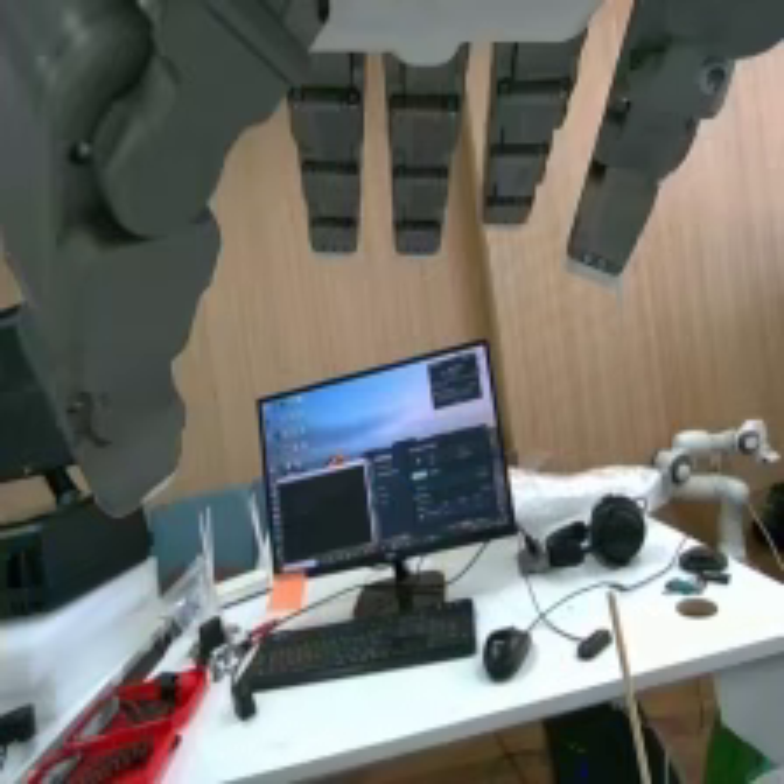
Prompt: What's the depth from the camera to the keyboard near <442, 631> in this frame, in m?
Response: about 0.857 meters

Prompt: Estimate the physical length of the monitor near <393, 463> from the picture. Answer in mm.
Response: about 517 millimeters

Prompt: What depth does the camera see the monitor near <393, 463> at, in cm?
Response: about 104.7 centimeters

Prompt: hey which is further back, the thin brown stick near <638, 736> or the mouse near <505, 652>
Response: the mouse

